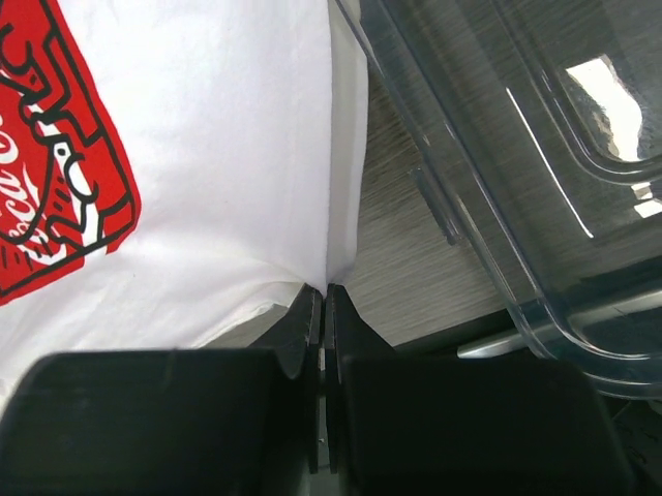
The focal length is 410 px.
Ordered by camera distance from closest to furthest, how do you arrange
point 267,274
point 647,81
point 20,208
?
point 647,81, point 267,274, point 20,208

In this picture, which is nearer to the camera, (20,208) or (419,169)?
(419,169)

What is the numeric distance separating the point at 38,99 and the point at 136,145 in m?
0.108

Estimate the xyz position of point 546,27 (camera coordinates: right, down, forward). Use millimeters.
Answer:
(111, -115, 208)

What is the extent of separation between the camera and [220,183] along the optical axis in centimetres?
29.1

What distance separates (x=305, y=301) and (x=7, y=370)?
46.1 centimetres

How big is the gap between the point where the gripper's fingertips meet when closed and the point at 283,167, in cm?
13.4

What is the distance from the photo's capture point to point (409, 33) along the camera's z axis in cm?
23.2

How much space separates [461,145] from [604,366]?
0.145 meters

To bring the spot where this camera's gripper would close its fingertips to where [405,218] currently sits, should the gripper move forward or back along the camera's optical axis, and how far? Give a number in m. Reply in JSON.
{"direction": "forward", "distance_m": 0.111}

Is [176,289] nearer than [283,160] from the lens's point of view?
No

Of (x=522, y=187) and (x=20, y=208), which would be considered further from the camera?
(x=20, y=208)

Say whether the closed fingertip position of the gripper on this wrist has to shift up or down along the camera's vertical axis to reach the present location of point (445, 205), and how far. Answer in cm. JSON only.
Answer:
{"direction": "up", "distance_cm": 4.4}

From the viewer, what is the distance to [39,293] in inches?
15.57

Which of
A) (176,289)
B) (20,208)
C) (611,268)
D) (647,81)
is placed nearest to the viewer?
(647,81)

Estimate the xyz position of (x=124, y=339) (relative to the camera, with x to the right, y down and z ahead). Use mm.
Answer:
(-183, 81, 354)

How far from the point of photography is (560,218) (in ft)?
0.753

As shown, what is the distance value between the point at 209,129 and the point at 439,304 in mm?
199

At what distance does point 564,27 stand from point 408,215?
0.128 metres

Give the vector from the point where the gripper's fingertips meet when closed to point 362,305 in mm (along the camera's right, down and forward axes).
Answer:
(24, 23, 137)

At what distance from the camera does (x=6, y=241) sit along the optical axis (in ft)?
1.308

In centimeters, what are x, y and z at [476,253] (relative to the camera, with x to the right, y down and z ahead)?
(8.9, 0.4, 25.1)

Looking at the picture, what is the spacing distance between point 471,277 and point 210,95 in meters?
0.213

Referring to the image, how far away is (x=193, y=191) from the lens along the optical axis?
0.302 m

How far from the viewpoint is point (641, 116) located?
0.205 metres

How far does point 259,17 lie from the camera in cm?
24.9

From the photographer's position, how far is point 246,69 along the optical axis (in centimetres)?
26.1
